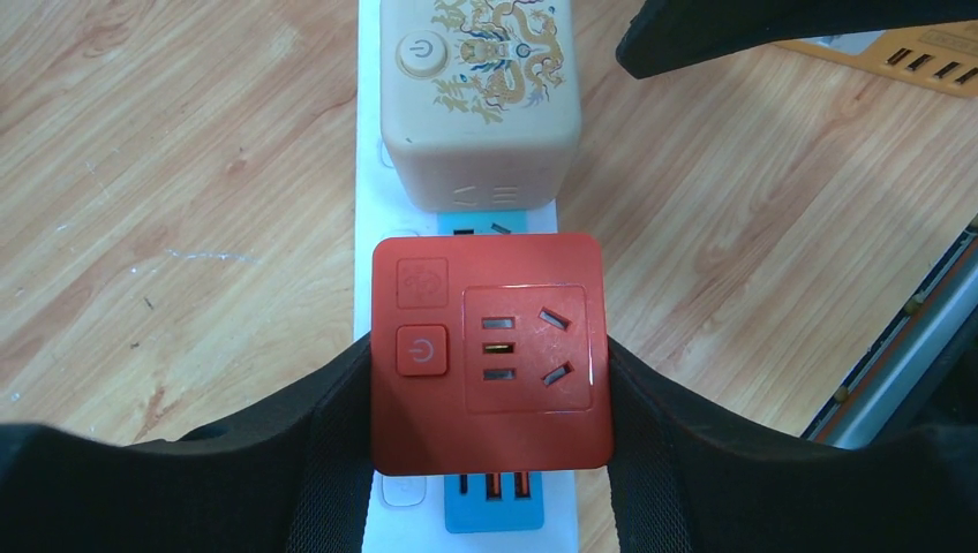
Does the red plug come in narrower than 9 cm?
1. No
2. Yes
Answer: 2. Yes
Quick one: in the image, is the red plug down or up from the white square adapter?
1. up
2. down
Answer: 2. down
